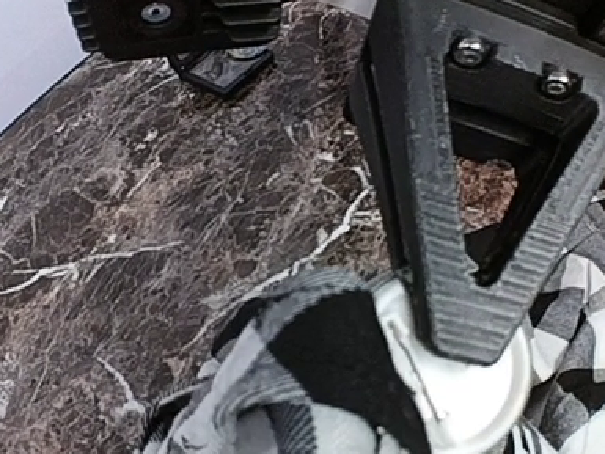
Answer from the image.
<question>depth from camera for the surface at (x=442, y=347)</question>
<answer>Its depth is about 98mm.</answer>
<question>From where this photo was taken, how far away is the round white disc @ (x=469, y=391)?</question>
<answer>Close to 100mm.</answer>
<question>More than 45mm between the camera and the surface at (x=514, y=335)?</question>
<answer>Yes</answer>
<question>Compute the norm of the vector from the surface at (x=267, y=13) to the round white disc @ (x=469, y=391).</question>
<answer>Approximately 99mm.</answer>
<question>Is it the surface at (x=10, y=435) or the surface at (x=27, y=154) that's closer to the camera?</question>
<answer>The surface at (x=10, y=435) is nearer.</answer>
